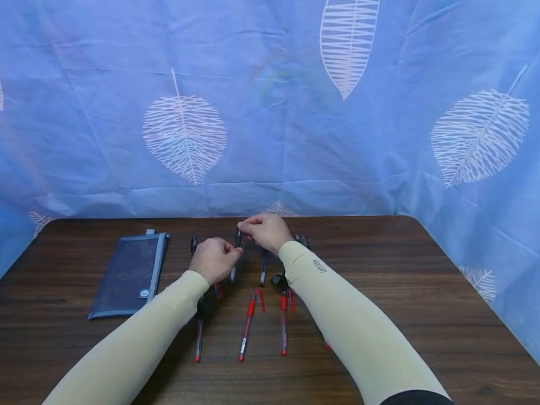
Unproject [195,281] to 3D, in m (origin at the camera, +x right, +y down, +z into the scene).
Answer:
(-0.120, 0.141, 0.418)

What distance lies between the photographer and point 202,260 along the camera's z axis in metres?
0.454

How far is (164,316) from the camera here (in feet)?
1.196

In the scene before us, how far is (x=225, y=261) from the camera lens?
47.3 centimetres

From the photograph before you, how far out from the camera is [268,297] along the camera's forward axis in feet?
1.768

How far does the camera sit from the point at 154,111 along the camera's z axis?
0.474 m

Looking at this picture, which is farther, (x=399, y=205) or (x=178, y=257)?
(x=399, y=205)

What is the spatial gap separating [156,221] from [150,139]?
0.291 m

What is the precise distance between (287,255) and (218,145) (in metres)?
0.282

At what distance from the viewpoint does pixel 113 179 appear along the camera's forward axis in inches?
21.95

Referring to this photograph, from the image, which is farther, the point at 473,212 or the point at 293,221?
the point at 293,221

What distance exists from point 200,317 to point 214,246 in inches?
5.93

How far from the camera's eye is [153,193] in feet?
2.017

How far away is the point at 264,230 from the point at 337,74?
322 millimetres

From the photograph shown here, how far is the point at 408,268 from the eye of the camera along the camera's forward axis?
64.0 cm

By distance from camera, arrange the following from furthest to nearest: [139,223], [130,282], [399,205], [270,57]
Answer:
[399,205], [139,223], [130,282], [270,57]

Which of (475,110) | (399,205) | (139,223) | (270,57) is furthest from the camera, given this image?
(399,205)

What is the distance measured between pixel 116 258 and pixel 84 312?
0.133 m

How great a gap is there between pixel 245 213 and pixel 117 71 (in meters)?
0.458

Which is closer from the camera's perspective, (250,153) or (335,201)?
(250,153)

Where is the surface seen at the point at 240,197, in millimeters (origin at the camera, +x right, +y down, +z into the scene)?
(-73, -14, 660)

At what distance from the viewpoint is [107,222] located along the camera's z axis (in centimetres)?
68.5

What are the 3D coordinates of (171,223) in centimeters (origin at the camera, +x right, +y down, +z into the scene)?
(-27.2, 6.4, 70.8)
